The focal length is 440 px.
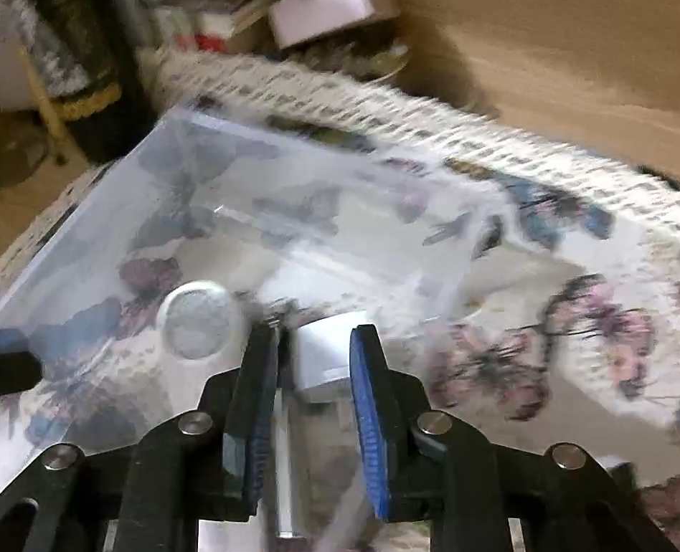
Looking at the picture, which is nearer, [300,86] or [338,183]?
[338,183]

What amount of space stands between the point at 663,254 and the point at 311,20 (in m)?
0.283

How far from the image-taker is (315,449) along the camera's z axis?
0.186m

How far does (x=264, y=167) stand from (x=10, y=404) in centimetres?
19.3

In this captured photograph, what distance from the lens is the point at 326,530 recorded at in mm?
166

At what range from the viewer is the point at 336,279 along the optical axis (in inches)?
9.20

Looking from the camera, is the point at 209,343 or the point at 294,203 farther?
the point at 294,203

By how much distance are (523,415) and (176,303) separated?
0.552 ft

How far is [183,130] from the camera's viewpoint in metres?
0.206

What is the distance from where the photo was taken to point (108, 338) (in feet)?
0.704

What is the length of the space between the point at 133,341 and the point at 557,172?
0.273 meters

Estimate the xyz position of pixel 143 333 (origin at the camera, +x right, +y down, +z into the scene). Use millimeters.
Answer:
(-103, 32, 217)

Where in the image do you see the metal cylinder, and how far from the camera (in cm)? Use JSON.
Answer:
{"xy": [285, 474], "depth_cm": 16.5}

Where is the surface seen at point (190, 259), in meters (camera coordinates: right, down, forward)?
(-0.085, -0.008, 0.242)

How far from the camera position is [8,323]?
14.6 cm

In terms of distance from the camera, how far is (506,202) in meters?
0.257

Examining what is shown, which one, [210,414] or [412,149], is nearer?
[210,414]

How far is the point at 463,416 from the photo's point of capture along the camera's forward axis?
0.193 m
